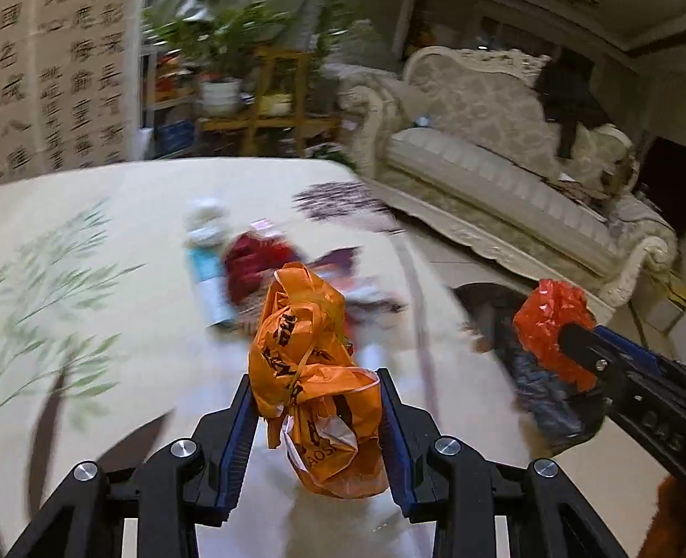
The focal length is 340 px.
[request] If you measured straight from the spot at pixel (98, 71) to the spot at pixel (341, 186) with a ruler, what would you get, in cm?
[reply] I'd say 84.8 centimetres.
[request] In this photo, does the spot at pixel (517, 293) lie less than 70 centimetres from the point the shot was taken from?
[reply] yes
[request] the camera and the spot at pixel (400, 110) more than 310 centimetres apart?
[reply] no
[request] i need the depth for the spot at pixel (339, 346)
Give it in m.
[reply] The camera is 0.109 metres from the spot at pixel (339, 346).
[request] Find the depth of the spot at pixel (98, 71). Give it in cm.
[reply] It's 63.4 centimetres away.
